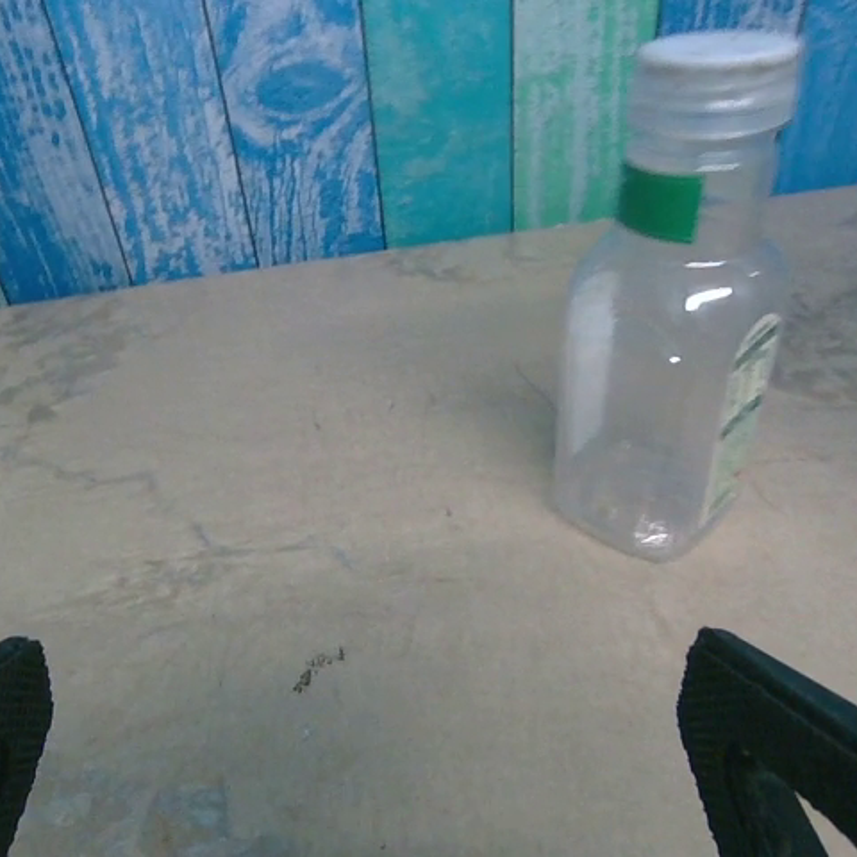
The white bottle cap, left of the hand or right of it?
A) left
B) right

B

which way to nudge the arm for the nearly plain bottle, left or right
A) left
B) right

B

Depth estimate for the white bottle cap, please.
A) 168 mm
B) 323 mm

A

how much further does the gripper need to advance to be level with the nearly plain bottle
A) 39 mm
B) 69 mm
C) 123 mm
D) 22 mm

C

Tell me whether the hand should shift up or down, as the wrist camera sees it, to point at the white bottle cap.
A) up
B) down

A

